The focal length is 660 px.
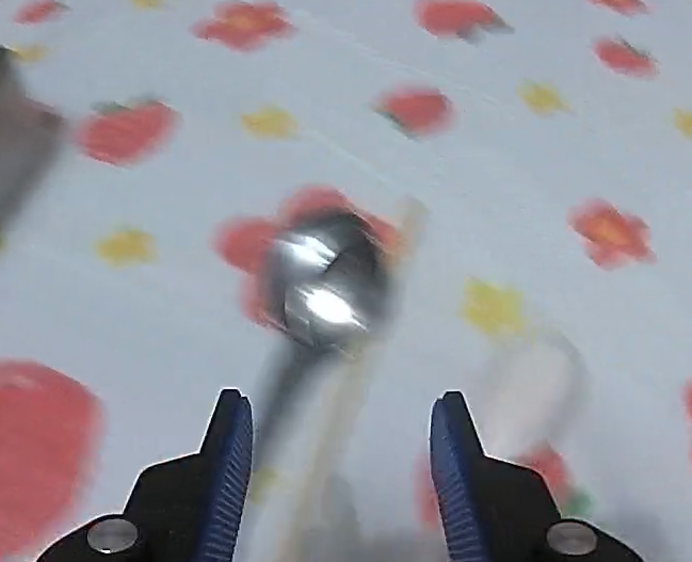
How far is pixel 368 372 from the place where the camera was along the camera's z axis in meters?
0.22

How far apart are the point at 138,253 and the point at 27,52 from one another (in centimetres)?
20.8

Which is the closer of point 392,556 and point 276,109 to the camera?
point 392,556

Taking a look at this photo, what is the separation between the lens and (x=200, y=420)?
21.4cm

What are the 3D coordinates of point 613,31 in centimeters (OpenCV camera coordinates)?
(16.4, -15.0, 35.6)

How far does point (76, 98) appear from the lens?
33.0cm

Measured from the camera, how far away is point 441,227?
26.3cm

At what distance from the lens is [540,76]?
0.33 metres

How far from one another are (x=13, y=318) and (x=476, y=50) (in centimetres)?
27.0

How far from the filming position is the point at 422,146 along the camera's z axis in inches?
11.52

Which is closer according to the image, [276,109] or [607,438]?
[607,438]

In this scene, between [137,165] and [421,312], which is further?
[137,165]

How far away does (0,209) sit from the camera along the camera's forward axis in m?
0.27

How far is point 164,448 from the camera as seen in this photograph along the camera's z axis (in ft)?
0.68

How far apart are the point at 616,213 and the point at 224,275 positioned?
166 millimetres

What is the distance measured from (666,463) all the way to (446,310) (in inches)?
3.81

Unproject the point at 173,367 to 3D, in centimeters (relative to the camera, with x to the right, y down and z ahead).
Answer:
(-6.1, 3.1, 22.7)
